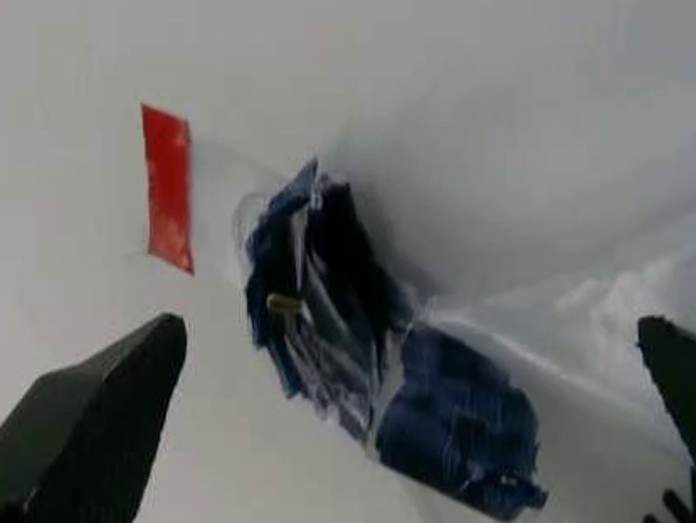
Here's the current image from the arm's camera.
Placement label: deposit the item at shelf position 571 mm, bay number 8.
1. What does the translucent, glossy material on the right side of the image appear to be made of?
Clear plastic
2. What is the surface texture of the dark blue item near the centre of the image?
It appears crumpled and wrinkled, with shiny highlights.
3. What's the distance between the spot at pixel [468, 427] and the spot at pixel [323, 310] in cm? Roughly is fine.
5 cm
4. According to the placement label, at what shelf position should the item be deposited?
571 mm
5. What is the distance between the camera and the red tape strip at pixel [167, 185] in cm? Roughly is fine.
23 cm
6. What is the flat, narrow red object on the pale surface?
A red strip, possibly tape
